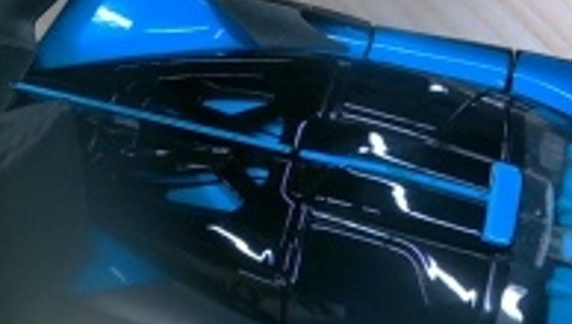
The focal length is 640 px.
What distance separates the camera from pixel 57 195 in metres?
0.078

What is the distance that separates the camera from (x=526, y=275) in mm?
86

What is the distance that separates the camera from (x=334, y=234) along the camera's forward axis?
7.9cm

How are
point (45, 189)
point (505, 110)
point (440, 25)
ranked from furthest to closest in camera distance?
point (440, 25) → point (505, 110) → point (45, 189)

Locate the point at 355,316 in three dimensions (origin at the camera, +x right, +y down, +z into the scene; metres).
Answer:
(0.009, 0.019, 0.082)

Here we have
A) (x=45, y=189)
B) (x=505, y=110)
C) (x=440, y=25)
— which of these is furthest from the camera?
(x=440, y=25)

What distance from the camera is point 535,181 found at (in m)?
0.090

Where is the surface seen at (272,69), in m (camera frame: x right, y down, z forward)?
(-0.002, -0.015, 0.100)

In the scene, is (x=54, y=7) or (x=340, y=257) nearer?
(x=340, y=257)

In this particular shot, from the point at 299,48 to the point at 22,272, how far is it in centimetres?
5.3

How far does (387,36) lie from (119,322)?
0.060 m

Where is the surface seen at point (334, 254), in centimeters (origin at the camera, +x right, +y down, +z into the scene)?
(0.6, 1.1, 7.9)

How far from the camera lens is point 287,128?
85 mm

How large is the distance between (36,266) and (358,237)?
36 mm

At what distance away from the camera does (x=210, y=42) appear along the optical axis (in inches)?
4.17

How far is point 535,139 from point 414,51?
0.025 meters

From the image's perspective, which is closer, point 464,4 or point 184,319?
point 184,319

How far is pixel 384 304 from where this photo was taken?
0.271 ft

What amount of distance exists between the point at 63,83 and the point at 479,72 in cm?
6.7

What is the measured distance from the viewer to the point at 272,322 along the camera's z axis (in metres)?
0.087

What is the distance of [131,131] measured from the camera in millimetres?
93

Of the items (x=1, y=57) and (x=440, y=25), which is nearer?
(x=1, y=57)
